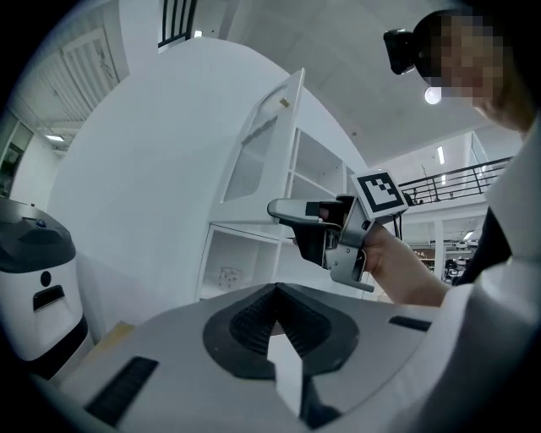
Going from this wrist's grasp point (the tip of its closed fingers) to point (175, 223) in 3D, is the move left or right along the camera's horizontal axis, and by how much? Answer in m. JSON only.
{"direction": "left", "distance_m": 0.415}

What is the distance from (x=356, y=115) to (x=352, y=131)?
1.968 ft

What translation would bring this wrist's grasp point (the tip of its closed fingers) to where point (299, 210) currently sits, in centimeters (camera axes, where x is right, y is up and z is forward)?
(3.0, 6.3, 6.7)

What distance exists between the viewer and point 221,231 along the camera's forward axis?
419 millimetres

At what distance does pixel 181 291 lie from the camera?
43.0 cm

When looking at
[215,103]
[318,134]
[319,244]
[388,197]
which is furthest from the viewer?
[318,134]

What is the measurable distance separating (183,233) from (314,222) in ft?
1.72

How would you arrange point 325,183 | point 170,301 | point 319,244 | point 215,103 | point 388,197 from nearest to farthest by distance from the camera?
point 388,197
point 319,244
point 170,301
point 215,103
point 325,183

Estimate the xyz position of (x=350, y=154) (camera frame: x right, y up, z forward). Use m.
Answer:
(0.977, 0.795, 1.370)

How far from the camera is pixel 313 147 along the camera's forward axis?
0.76 metres

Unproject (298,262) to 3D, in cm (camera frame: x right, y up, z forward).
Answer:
(17.6, -30.7, 82.8)

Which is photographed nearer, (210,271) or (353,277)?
(353,277)

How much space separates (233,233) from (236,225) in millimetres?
33

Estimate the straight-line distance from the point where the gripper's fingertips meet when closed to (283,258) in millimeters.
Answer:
705

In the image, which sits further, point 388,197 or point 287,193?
point 287,193

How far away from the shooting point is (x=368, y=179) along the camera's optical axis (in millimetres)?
139

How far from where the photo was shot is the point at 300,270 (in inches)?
32.54

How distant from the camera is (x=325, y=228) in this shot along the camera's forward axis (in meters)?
0.17

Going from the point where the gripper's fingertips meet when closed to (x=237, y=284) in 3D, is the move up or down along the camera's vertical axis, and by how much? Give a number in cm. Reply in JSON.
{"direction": "down", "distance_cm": 21.3}

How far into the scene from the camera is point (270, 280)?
484mm

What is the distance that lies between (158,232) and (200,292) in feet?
1.01

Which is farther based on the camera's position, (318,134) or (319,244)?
(318,134)

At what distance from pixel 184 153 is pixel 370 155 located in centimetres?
602.1

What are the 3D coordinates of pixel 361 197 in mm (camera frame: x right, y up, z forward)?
(105, 24, 133)

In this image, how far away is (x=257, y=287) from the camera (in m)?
0.10

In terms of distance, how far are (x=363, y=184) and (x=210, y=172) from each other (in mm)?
599

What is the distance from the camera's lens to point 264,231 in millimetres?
479
